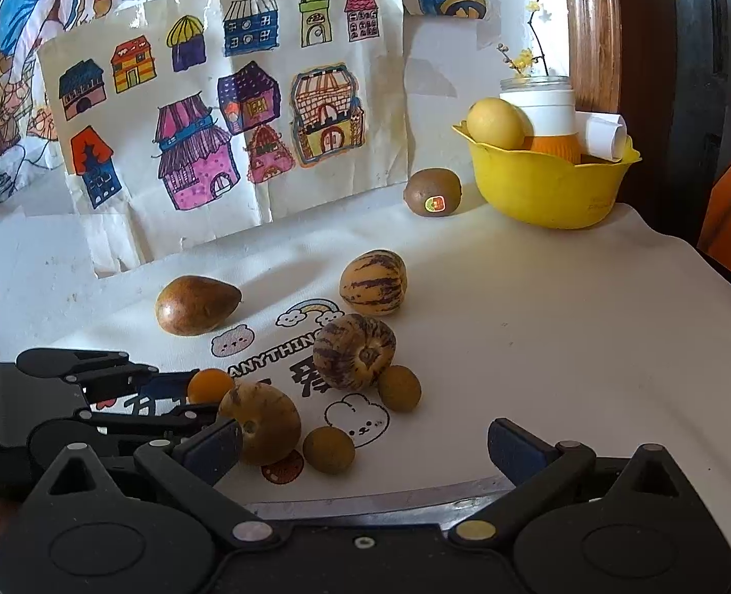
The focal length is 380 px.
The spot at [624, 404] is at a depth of 20 cm.
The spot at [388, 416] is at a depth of 23 cm.
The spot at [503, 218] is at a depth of 41 cm.
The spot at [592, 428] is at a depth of 20 cm.
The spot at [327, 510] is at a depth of 17 cm.
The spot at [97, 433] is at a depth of 14 cm.
